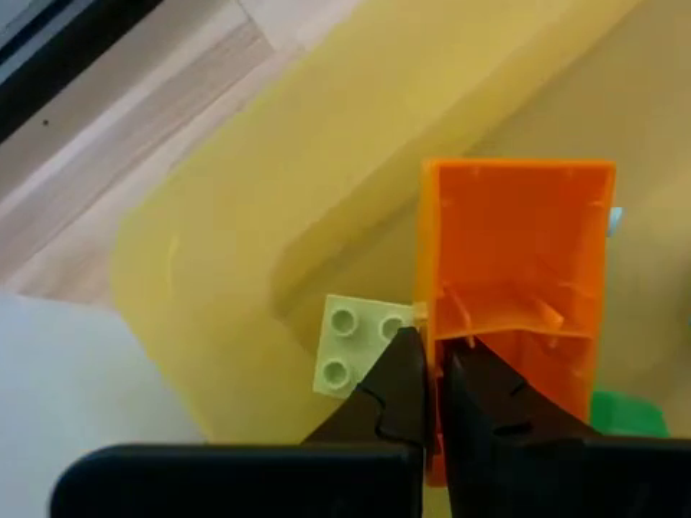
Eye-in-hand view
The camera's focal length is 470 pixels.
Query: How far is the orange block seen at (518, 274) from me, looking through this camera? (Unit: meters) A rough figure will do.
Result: 0.10
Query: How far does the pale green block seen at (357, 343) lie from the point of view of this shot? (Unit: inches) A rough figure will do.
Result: 6
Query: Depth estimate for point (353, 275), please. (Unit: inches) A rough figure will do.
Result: 7
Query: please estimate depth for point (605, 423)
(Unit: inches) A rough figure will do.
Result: 5
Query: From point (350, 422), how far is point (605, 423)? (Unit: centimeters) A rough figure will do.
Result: 9
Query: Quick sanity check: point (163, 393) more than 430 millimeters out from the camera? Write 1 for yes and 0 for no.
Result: 0
